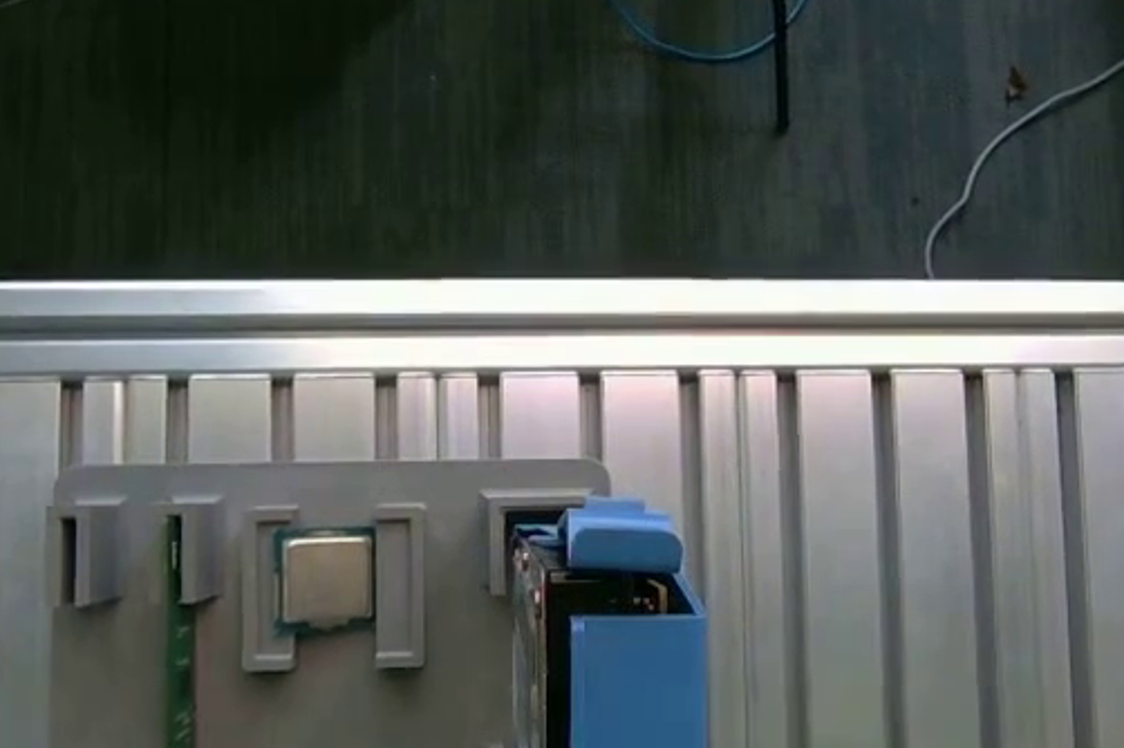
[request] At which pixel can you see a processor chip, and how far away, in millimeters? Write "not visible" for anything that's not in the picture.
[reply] [323, 576], 318 mm
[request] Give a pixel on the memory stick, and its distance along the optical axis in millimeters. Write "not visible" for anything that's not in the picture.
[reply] [178, 681], 304 mm
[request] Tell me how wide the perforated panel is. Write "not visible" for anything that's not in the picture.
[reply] not visible
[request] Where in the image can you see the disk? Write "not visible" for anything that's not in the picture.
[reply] [625, 681]
